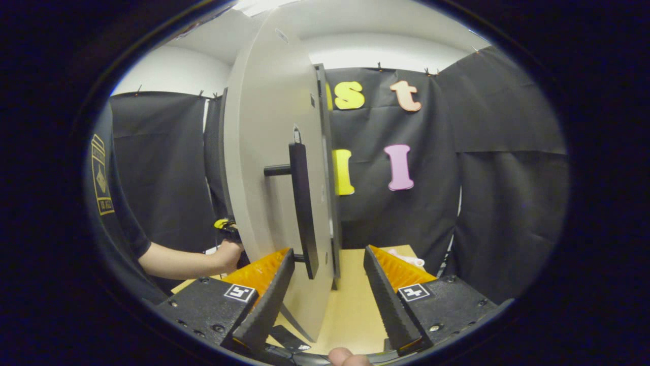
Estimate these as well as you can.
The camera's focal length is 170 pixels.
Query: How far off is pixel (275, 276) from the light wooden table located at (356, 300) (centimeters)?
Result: Roughly 56.8 centimeters.
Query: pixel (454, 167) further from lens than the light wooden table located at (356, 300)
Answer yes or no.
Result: yes
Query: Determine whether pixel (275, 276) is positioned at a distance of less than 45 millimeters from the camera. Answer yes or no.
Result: no
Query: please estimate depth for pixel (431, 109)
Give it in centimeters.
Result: Roughly 78.9 centimeters from the viewpoint.
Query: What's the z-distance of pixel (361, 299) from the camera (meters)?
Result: The depth is 0.466 meters.
